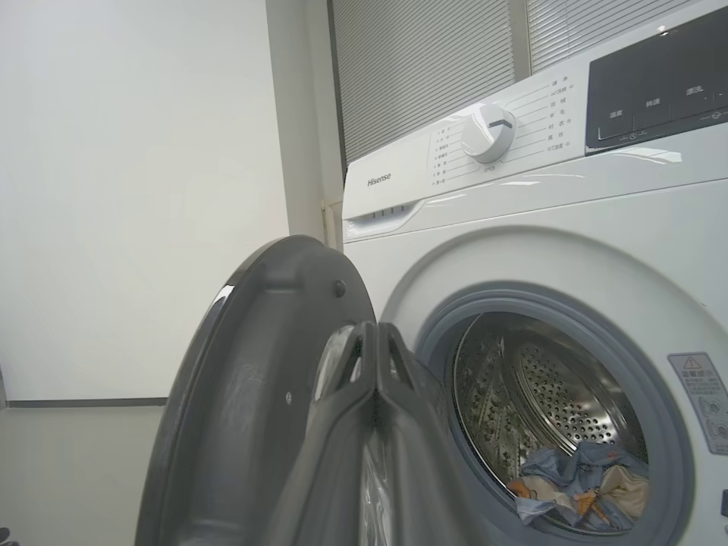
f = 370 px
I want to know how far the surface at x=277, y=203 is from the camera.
186.5 cm.

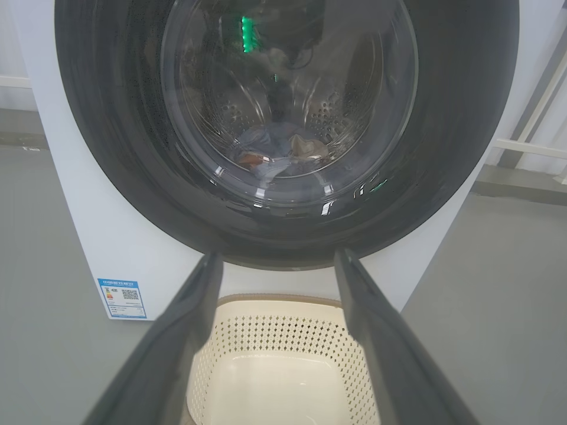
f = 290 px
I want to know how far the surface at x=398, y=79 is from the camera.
34.2 cm.

